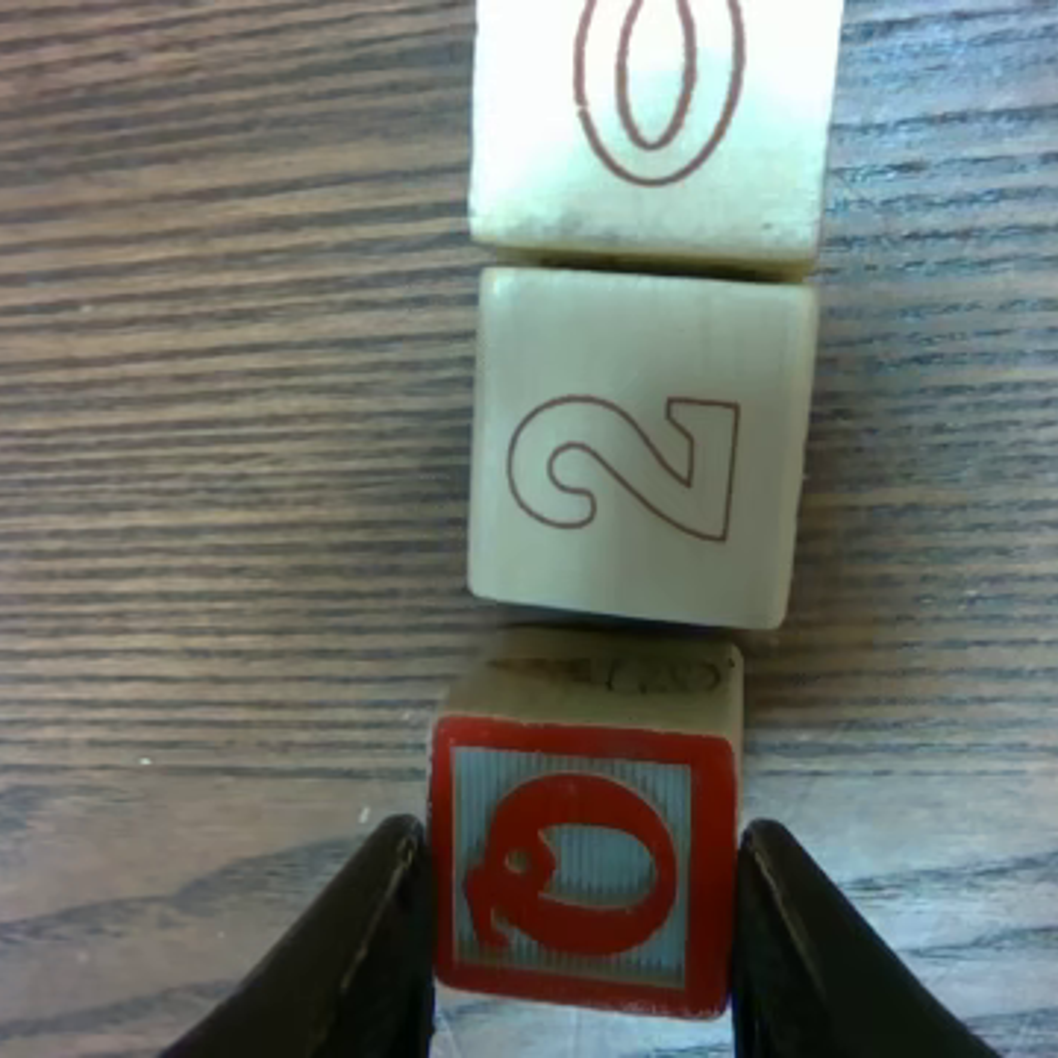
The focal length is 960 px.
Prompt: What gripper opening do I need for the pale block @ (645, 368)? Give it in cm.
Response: 3 cm

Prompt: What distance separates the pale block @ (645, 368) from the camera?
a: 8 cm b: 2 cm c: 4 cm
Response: a

